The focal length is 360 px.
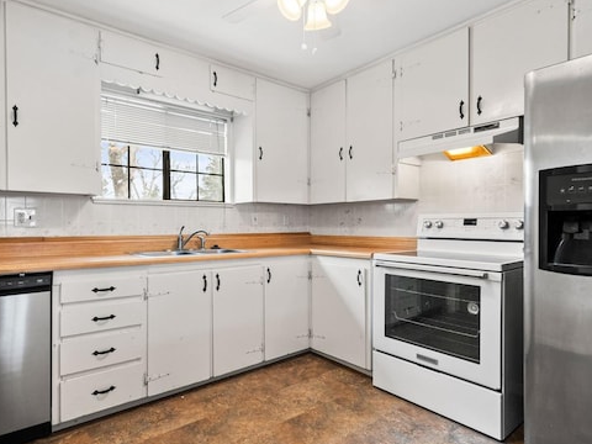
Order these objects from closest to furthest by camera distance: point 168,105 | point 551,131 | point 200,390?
1. point 551,131
2. point 200,390
3. point 168,105

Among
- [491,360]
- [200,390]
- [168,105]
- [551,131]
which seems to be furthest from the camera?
[168,105]

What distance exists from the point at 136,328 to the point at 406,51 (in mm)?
2848

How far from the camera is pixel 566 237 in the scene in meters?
1.73

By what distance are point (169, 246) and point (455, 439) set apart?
235 cm

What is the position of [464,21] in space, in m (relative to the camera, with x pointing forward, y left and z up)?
(2.67, -1.13, 1.37)

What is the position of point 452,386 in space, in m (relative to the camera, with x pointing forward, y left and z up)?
(2.23, -0.90, -0.97)

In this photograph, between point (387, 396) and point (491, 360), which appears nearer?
point (491, 360)

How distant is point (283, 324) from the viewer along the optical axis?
2.99 metres

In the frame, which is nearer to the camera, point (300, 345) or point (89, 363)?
point (89, 363)

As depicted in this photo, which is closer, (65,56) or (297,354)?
(65,56)

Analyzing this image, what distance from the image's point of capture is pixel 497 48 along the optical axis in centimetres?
253

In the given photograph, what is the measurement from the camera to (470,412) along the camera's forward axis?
7.00 ft

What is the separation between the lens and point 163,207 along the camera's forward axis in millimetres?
2959

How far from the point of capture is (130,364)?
83.8 inches

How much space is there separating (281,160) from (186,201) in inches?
40.0

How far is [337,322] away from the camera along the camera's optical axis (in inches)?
117

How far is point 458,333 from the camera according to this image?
2276mm

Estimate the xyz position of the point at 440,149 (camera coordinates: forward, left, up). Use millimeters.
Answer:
(2558, -947, 477)

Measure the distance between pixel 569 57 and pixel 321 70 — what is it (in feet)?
5.77

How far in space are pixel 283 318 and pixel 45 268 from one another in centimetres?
180

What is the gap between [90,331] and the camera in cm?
198

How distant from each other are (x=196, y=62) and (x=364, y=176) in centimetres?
170
